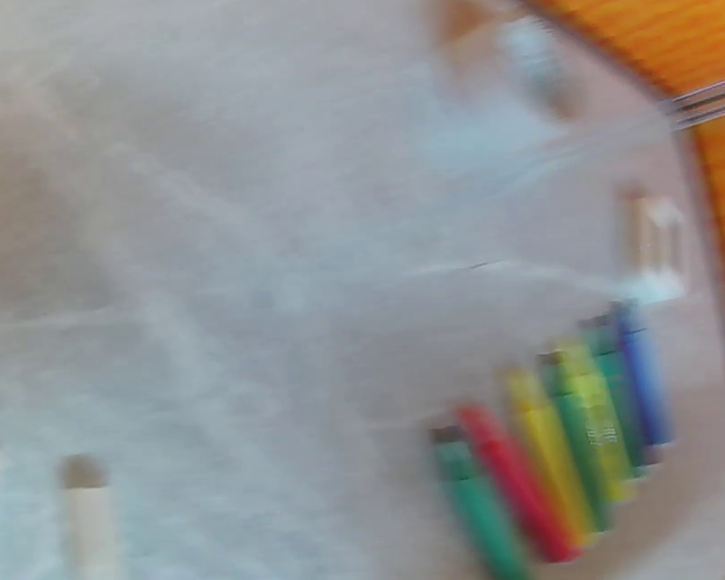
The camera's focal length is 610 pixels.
the point at (222, 287) distance to camera - 22.7 cm
depth of the point at (129, 527) - 18.0 cm
the point at (234, 388) depth from viewpoint - 22.0 cm
distance camera to the point at (561, 106) - 37.5 cm
the point at (186, 56) distance from viewpoint - 23.6 cm
depth at the point at (336, 488) - 23.8 cm
